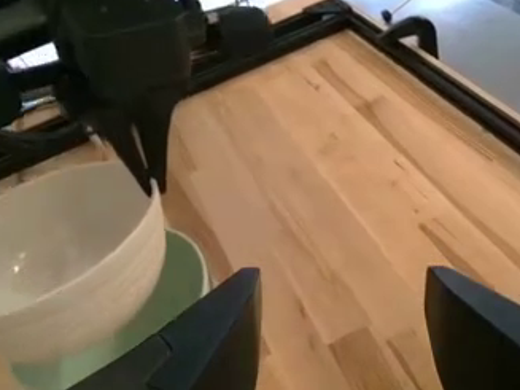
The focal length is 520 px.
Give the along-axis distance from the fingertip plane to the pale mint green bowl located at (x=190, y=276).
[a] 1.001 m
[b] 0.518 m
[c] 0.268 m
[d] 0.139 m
c
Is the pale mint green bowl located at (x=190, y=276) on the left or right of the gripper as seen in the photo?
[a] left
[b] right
a
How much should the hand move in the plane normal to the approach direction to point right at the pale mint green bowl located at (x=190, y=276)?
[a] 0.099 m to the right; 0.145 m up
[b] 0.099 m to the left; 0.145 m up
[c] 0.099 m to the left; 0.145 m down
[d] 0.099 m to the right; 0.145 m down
c
